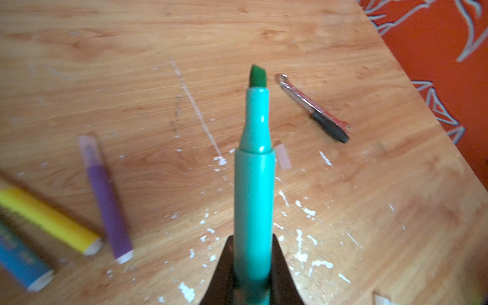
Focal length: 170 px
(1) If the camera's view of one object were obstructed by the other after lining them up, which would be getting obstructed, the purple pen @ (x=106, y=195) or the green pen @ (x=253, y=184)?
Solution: the purple pen
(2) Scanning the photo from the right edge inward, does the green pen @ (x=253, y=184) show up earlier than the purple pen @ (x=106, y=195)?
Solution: yes
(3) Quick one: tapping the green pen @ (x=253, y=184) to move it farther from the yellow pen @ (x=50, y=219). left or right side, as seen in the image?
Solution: left
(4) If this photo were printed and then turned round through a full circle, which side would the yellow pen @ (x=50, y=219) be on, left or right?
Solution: left
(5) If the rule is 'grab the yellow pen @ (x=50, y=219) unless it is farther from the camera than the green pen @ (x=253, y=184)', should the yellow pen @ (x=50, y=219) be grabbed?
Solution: no
